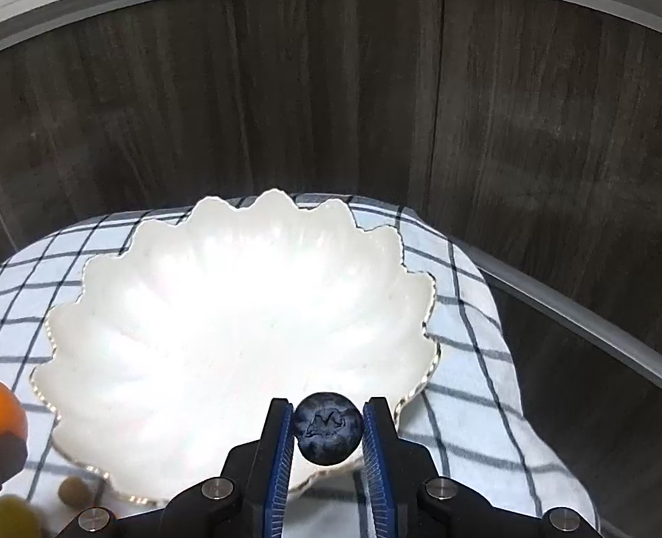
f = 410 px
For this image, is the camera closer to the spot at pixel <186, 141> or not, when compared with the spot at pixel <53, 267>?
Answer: nope
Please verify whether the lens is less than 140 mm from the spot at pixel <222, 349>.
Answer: nope
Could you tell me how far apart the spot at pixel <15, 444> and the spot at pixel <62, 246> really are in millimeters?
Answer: 400 mm
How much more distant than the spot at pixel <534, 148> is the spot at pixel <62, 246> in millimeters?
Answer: 75 mm
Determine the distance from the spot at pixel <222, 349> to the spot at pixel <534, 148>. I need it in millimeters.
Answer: 350 mm
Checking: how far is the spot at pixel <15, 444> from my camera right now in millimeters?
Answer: 121 mm
